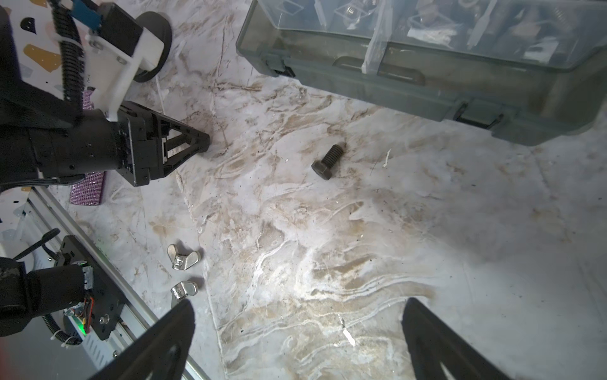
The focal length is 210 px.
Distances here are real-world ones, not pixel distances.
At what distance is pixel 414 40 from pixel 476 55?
55 mm

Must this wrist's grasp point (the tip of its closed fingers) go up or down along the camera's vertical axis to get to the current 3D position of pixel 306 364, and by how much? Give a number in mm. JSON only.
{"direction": "down", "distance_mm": 118}

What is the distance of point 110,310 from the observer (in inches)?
12.83

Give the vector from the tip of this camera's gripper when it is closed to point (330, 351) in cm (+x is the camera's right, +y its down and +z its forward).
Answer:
(3.1, 10.0, 11.6)

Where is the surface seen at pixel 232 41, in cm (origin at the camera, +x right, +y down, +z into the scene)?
(-9.5, -19.8, 30.7)

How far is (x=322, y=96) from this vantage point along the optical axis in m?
0.246

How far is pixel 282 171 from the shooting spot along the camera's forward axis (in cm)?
25.4

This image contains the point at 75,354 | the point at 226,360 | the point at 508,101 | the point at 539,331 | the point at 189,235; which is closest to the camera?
the point at 539,331

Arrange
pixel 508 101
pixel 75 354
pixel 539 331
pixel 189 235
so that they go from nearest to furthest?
pixel 539 331
pixel 508 101
pixel 189 235
pixel 75 354

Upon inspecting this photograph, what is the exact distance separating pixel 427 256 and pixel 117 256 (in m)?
0.447

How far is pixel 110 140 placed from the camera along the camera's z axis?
20.9cm

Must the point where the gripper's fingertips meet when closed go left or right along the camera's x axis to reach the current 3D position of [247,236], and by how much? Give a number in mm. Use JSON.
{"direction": "left", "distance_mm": 63}

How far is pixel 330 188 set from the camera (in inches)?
9.06

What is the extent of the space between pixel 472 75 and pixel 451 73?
16 mm

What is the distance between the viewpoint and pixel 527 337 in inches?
6.33

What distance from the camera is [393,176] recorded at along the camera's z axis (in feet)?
0.684

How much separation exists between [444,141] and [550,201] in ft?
0.279

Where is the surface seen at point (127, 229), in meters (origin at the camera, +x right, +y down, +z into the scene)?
(-0.280, 0.063, 0.348)

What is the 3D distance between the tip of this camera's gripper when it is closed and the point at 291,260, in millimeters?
145

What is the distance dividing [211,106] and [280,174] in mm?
152

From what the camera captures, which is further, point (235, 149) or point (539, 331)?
point (235, 149)

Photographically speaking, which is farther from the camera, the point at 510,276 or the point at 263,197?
the point at 263,197

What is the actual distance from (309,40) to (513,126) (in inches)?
8.57

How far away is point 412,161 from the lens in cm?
20.4

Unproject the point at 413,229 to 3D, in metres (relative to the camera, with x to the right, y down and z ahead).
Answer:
(0.106, 0.035, 0.197)

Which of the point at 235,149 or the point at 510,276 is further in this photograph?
the point at 235,149

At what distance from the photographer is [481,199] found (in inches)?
7.11
